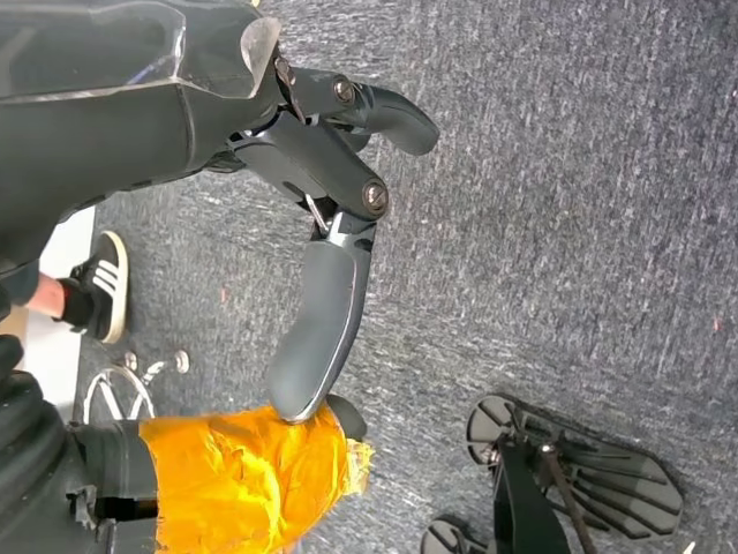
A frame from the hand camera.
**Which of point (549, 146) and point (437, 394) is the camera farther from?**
point (437, 394)

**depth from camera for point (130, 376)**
approx. 102.8 cm

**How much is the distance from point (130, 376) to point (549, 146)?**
approx. 92.4 cm

